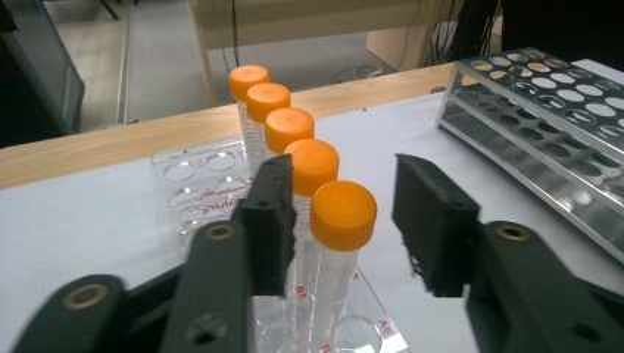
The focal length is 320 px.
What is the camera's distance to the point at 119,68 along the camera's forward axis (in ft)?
6.480

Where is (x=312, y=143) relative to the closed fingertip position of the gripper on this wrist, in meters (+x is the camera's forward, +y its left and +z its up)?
(0.007, 0.009, 0.014)

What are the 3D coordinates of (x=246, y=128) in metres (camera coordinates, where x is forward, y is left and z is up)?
(0.176, 0.036, 0.026)

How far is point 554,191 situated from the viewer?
0.810ft

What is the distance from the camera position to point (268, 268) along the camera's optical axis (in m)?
0.079

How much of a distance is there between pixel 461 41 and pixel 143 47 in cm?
204.0

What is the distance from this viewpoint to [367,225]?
8.8 cm

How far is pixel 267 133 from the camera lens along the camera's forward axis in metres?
0.129

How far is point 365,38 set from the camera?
7.709 feet

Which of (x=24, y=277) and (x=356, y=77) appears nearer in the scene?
(x=24, y=277)

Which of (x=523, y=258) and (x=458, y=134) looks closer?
(x=523, y=258)

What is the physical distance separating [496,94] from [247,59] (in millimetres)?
2013

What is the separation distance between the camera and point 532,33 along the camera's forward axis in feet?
3.801

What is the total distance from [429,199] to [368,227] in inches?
0.68

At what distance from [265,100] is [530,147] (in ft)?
0.730

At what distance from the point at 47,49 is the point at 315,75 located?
4.191 feet

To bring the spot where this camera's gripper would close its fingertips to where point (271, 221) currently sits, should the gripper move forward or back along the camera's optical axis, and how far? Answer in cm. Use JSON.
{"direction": "back", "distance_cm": 3.6}

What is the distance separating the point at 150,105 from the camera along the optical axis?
1.664 metres

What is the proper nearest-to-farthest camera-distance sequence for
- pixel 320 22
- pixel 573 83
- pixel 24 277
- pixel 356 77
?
pixel 24 277, pixel 573 83, pixel 320 22, pixel 356 77

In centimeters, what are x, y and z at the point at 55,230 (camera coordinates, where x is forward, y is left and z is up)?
(23.5, 19.1, -4.0)

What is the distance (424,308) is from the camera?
0.648 ft

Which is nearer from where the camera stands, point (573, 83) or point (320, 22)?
point (573, 83)

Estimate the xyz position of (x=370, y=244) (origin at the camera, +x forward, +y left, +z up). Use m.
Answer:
(0.232, -0.042, -0.050)

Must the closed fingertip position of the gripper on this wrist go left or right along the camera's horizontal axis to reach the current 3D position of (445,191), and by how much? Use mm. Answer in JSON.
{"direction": "right", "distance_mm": 23}

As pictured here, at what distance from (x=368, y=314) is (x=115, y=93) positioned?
6.615 ft

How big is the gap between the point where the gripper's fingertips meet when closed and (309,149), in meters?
0.017

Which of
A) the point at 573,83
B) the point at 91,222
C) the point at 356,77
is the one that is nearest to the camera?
the point at 91,222
